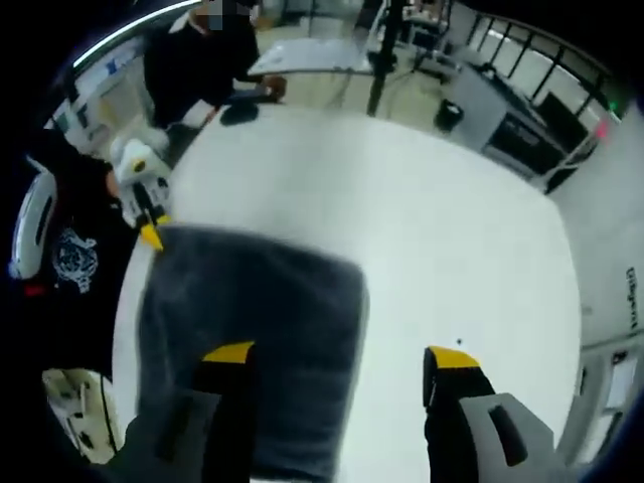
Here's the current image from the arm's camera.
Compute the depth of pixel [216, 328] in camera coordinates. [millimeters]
237 mm

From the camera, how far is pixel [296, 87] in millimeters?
1581 mm

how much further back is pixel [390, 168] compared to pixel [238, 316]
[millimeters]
132 mm

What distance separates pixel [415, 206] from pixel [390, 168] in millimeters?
92 mm

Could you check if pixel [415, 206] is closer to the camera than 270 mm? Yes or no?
No

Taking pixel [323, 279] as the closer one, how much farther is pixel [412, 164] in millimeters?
114 mm

